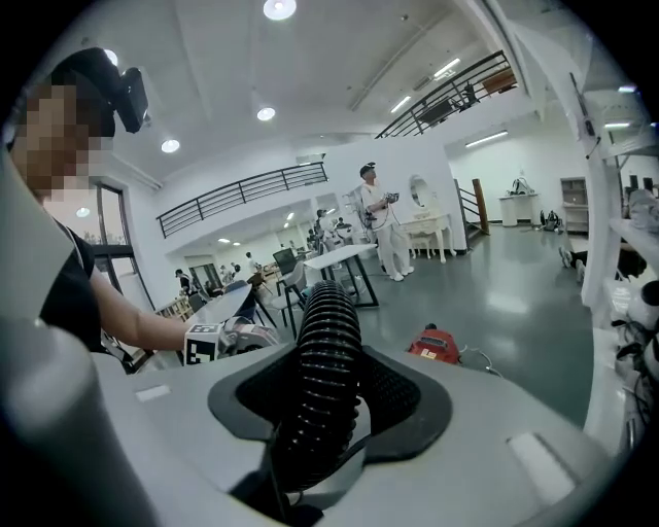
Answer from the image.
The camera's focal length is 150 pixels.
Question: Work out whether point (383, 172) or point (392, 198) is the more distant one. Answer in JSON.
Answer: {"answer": "point (383, 172)"}

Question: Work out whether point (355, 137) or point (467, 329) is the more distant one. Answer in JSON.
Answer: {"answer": "point (355, 137)"}

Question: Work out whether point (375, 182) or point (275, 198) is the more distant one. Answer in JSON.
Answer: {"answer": "point (275, 198)"}

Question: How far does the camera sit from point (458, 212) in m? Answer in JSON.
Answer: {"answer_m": 2.13}

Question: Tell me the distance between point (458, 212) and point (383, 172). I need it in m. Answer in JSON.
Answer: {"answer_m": 1.80}

